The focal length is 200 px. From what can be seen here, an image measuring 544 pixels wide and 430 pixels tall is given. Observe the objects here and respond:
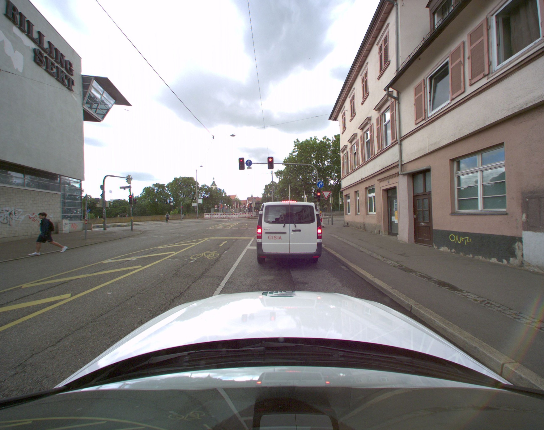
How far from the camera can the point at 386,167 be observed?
10560 millimetres

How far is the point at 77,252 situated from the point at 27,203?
33.1 ft

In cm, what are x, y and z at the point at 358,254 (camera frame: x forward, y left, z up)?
(691, -281, -138)

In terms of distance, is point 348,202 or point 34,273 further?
point 348,202

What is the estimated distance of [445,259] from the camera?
6.04 m

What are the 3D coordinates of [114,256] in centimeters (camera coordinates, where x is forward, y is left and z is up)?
(754, 597, -154)

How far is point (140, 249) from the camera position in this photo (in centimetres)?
883

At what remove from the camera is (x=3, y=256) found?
333 inches

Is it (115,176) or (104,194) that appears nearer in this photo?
(104,194)

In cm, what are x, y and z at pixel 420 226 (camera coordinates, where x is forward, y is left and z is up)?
(865, -615, -54)

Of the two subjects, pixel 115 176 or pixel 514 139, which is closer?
pixel 514 139

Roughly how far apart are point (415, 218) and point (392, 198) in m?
2.71

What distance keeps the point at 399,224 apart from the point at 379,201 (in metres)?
2.45

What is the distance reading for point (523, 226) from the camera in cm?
484

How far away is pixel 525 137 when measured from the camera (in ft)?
15.6

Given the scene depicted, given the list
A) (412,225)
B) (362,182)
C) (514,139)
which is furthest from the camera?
(362,182)

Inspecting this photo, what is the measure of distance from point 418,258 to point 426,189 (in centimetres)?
347

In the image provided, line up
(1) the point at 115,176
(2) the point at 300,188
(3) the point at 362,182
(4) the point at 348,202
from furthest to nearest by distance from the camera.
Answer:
(2) the point at 300,188 > (1) the point at 115,176 > (4) the point at 348,202 > (3) the point at 362,182

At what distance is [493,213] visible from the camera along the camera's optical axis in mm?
5446

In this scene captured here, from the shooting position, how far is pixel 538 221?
15.0 ft

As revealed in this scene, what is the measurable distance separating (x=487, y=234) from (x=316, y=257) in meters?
4.83

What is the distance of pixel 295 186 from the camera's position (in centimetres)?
4233

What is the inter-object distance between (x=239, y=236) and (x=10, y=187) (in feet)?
49.4
